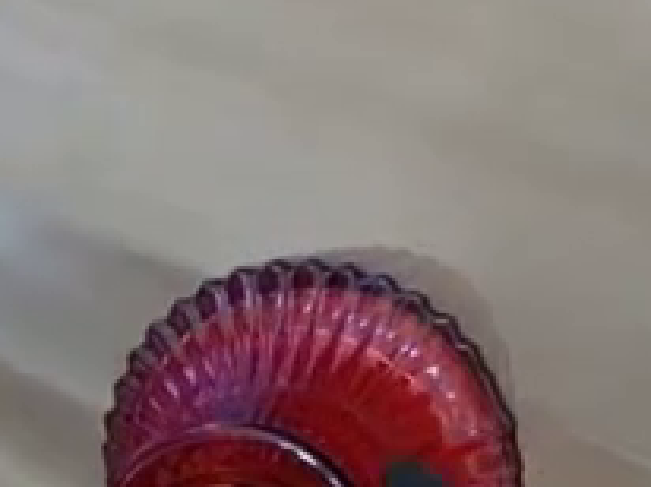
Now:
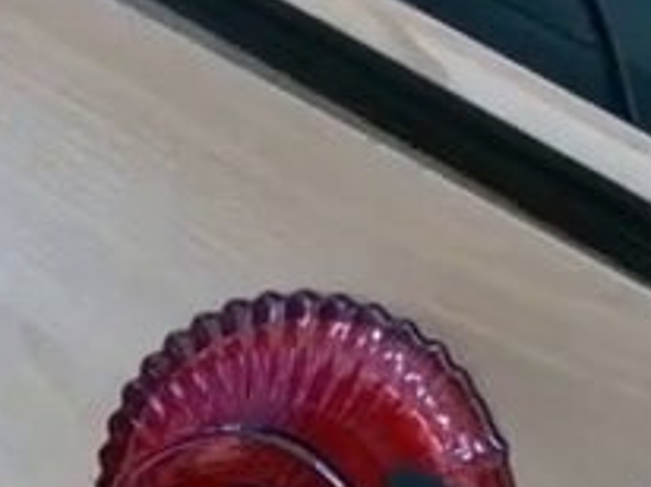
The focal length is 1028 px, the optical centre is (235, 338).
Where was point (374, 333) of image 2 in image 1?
moved
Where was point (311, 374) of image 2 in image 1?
moved
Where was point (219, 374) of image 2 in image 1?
moved
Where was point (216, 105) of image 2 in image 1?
out of view
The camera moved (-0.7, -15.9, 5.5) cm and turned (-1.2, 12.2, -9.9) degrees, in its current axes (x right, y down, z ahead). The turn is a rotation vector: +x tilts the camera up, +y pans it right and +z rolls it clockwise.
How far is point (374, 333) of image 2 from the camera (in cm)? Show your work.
In image 1: it moved, so can't triangulate
Depth by eye ≈ 12.7 cm
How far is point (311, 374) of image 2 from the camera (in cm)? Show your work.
In image 1: it moved, so can't triangulate
Depth by eye ≈ 12.1 cm
